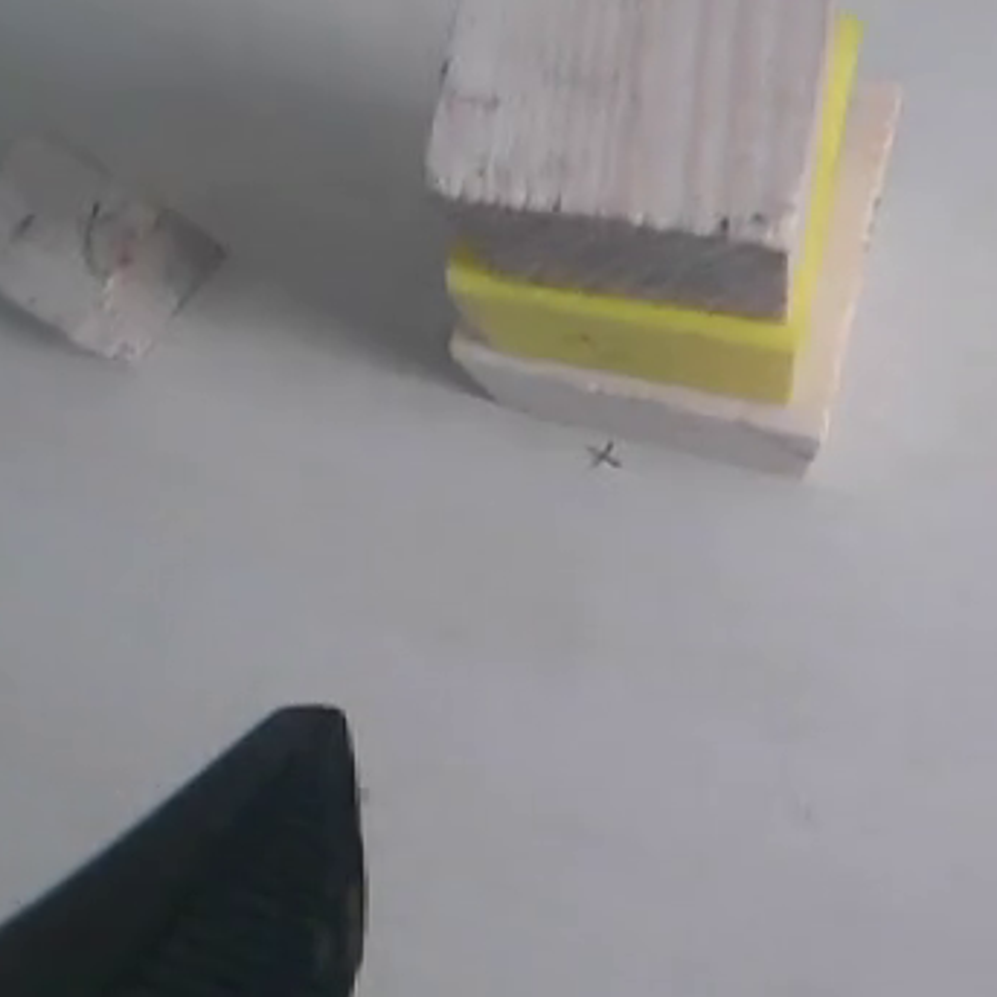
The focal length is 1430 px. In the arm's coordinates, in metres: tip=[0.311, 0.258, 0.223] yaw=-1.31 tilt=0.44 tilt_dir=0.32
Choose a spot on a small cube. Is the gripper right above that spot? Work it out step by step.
Small cube: at (56, 236)
Going straight down, the gripper lands at: (724, 616)
Error right in the image ≈ -0.163 m
Error up in the image ≈ 0.090 m
Image right, in the arm's axes = (cos(yaw), sin(yaw)) = (cos(-1.31), sin(-1.31)) = (0.258, -0.966)
Image up, in the arm's axes = (-sin(yaw), cos(yaw)) = (0.966, 0.258)
Move = error right · image right + error up · image up = -0.163 · (0.258, -0.966) + 0.090 · (0.966, 0.258) = (0.045, 0.181) m
Goal = tip + move = (0.311, 0.258) + (0.045, 0.181) = (0.356, 0.439) m
Distance to move = √(0.045² + 0.181²) = 0.187 m
Lined up (within 0.02 m)? 0.187 ≥ 0.02, so no
